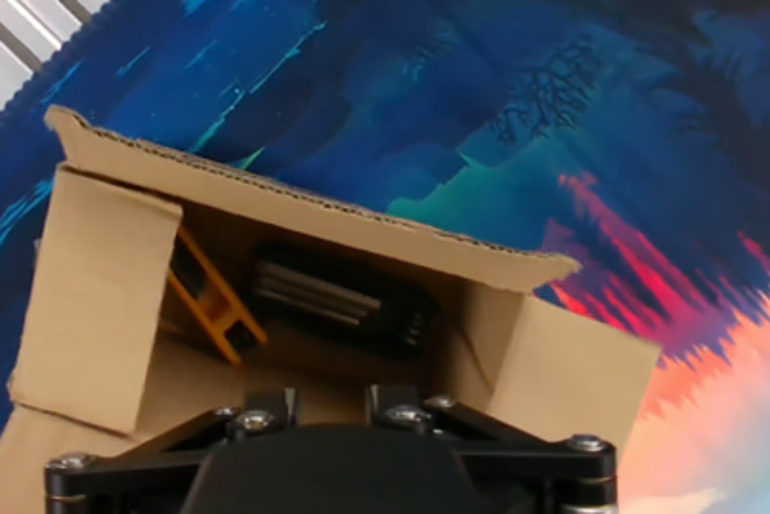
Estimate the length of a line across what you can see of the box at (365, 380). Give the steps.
True size ~ 25.9 cm
Edges: (28, 312), (628, 433)
Size in the image = sqrt((628 - 28)**2 + (433 - 312)**2) = 612 px
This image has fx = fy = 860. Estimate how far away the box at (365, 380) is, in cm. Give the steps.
Depth = focal length * true size / size in the image = 860 * 25.9 / 612 = 36.4 cm
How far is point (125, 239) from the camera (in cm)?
36.4
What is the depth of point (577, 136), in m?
0.514
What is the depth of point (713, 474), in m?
0.534
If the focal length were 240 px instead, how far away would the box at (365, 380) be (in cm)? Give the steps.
Depth = focal length * true size / size in the image = 240 * 25.9 / 612 = 10.2 cm
